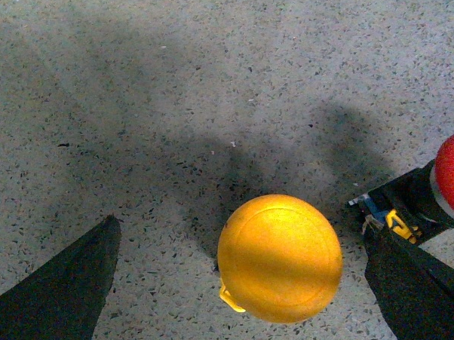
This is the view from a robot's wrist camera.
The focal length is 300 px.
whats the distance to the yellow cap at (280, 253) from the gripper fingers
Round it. About 2 centimeters.
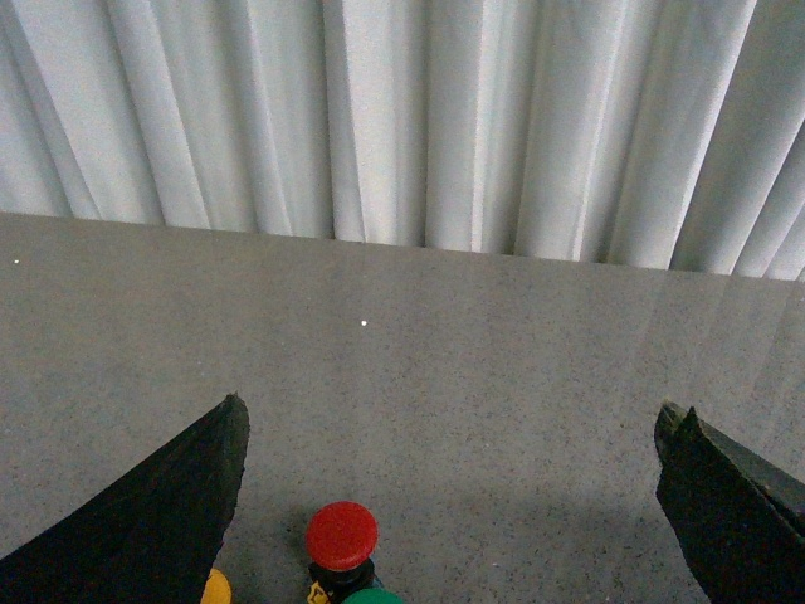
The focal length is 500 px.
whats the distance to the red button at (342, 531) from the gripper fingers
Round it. About 19 centimeters.
